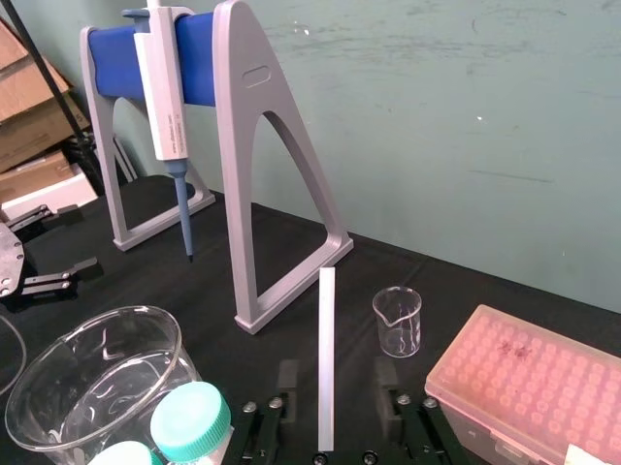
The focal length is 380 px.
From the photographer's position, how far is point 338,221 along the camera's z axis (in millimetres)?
435

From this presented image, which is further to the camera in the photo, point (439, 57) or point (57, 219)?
point (439, 57)

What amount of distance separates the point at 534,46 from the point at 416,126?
0.204m

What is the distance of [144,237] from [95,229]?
0.127 metres

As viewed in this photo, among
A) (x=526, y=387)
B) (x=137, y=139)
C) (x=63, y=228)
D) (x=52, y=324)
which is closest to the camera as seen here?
(x=526, y=387)

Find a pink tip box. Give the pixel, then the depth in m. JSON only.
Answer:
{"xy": [524, 383], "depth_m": 0.235}

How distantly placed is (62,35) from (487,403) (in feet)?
5.648

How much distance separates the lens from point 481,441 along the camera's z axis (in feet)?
0.776

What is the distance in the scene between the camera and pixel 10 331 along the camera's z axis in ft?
1.463

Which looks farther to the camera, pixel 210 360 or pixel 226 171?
pixel 210 360

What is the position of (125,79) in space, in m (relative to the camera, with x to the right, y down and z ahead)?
(-0.205, -0.173, 0.412)

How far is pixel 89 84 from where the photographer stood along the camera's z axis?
1.499 feet

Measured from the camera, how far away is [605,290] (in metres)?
0.585

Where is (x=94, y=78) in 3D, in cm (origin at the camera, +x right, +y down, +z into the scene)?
(-26.4, -19.2, 45.4)

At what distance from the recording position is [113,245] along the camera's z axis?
0.566 meters

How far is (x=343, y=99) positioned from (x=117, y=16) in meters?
0.781

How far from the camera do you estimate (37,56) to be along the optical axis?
34.34 inches

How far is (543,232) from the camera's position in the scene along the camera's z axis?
599mm
